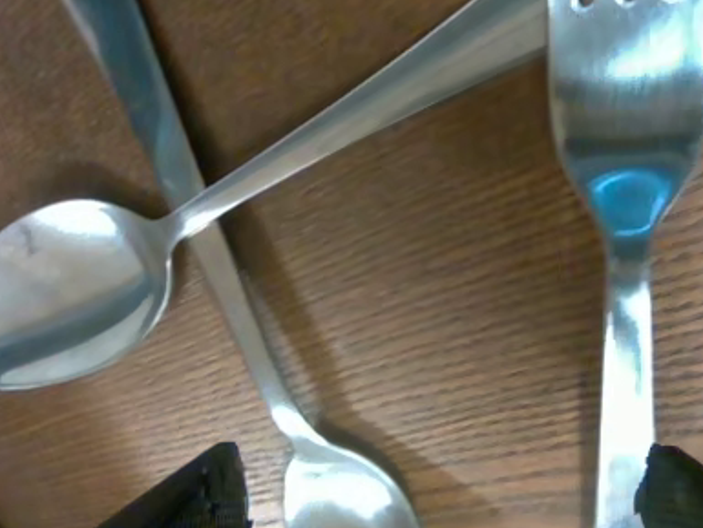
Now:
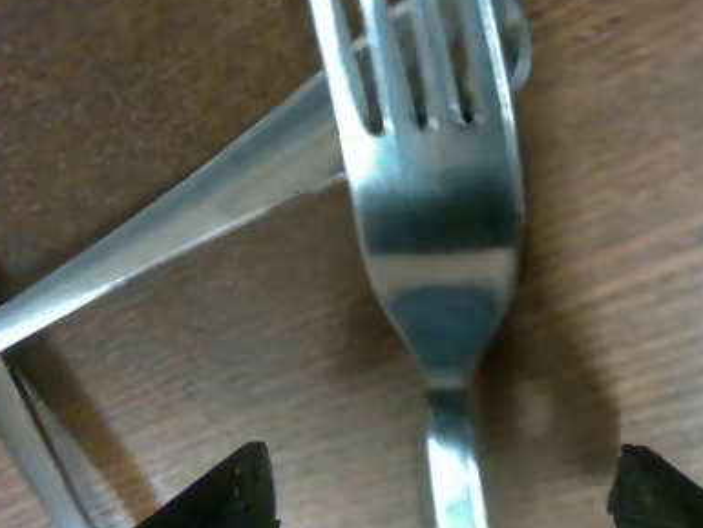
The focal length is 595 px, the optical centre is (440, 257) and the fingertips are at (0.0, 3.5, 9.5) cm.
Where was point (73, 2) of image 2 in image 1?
out of view
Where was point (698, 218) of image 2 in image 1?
out of view
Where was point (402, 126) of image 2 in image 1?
[610, 0]
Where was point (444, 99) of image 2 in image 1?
out of view
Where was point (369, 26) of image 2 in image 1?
out of view
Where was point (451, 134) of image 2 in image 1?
[656, 9]
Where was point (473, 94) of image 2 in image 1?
out of view
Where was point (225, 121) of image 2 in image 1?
[432, 5]
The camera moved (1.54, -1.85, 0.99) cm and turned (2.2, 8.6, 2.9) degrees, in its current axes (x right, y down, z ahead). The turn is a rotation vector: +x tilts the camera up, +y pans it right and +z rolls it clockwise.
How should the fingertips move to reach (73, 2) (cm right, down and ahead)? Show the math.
Same point in image 1: out of view, so can't triangulate
Depth by eye ≈ 9.4 cm
Right of the camera = (x - centre x) × depth / focal length = (73 - 440) × 9.4 / 595 = -5.8 cm
Down from the camera = (y - centre y) × depth / focal length = (2 - 257) × 9.4 / 595 = -4.0 cm
Offset = (right, down, depth) - fingertips = (-5.8, -4.0, 9.4) - (0.0, 3.5, 9.5) = (-5.8, -7.5, -0.1) cm
If I closed now, would that point be between the fingertips? no
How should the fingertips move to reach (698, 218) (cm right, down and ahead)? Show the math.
Same point in image 1: out of view, so can't triangulate
Depth by eye ≈ 8.8 cm
Right of the camera = (x - centre x) × depth / focal length = (698 - 440) × 8.8 / 595 = 3.8 cm
Down from the camera = (y - centre y) × depth / focal length = (218 - 257) × 8.8 / 595 = -0.6 cm
Offset = (right, down, depth) - fingertips = (3.8, -0.6, 8.8) - (0.0, 3.5, 9.5) = (3.8, -4.1, -0.7) cm
If I closed now, would that point be between the fingertips? no
